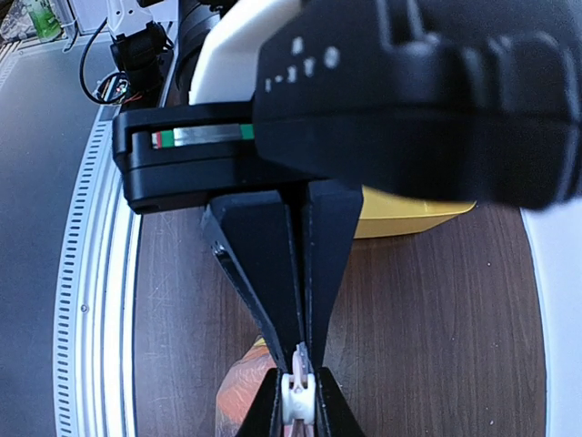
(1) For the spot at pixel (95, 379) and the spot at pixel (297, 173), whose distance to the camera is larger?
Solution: My answer is the spot at pixel (95, 379).
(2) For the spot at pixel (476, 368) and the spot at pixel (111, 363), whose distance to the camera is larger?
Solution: My answer is the spot at pixel (476, 368).
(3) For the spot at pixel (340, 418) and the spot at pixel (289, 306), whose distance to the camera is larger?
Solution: My answer is the spot at pixel (289, 306).
